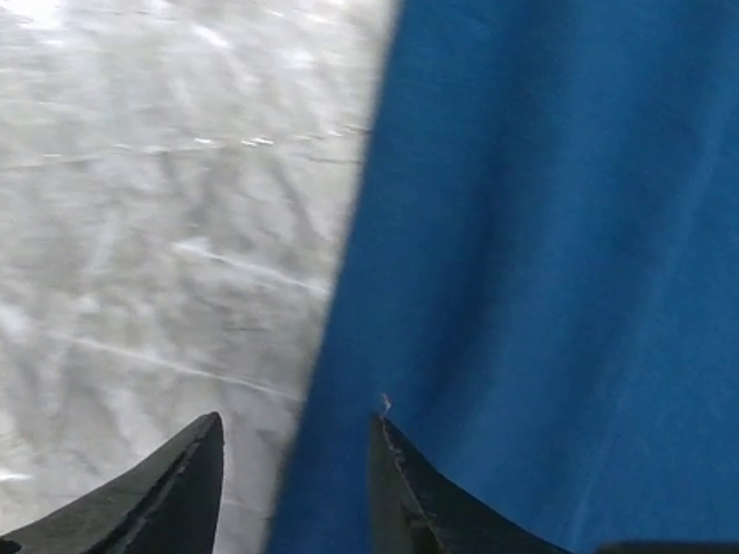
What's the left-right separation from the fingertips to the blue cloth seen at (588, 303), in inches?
right: 3 in
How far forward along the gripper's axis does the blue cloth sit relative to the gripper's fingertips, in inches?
1 in
